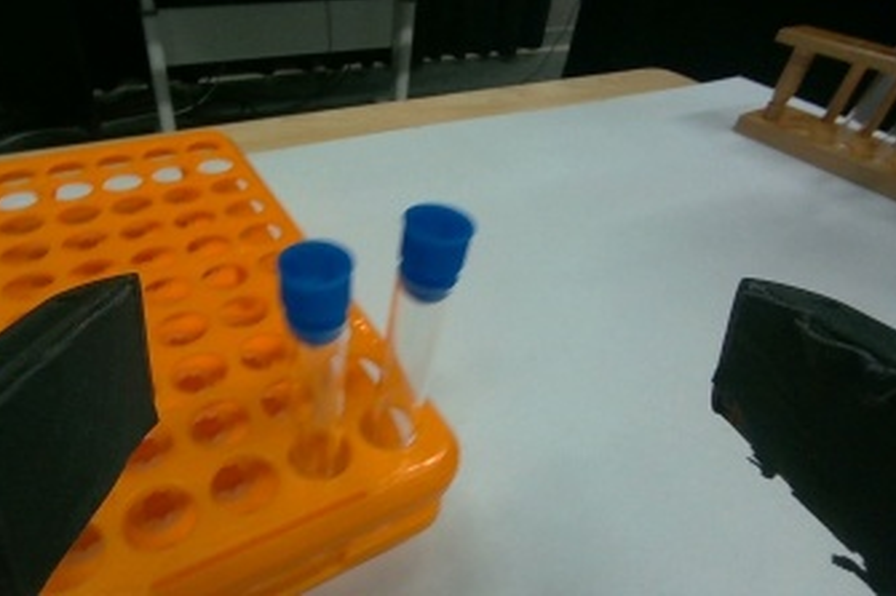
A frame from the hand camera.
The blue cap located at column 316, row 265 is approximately 0.5 inches in width.
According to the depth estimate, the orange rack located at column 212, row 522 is 5.8 inches from the camera.
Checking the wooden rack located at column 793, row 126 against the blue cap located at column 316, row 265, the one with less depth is the blue cap.
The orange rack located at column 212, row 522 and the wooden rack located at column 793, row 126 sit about 21.4 inches from each other.
